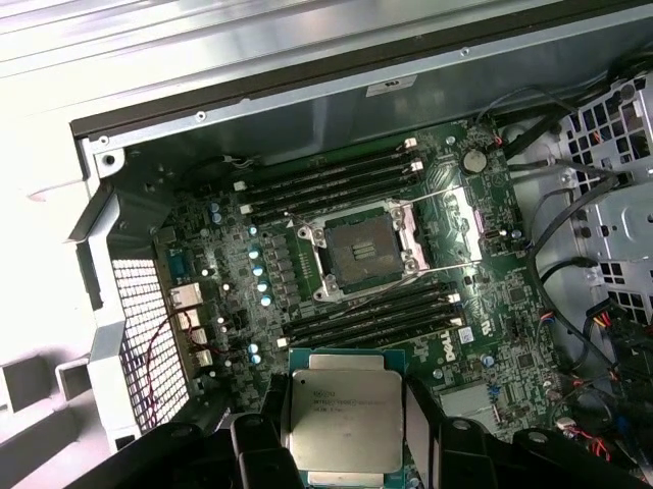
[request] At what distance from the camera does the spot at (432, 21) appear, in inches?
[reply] It's roughly 14.4 inches from the lens.
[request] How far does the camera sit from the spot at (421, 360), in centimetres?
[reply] It's 35.1 centimetres away.
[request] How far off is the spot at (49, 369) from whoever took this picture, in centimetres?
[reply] 35.8 centimetres from the camera.
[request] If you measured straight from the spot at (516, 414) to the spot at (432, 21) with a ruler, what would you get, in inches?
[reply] Somewhere around 14.2 inches.
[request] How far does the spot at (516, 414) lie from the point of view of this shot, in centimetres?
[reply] 35.1 centimetres from the camera.
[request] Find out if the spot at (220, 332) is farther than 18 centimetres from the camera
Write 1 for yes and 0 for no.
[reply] 1
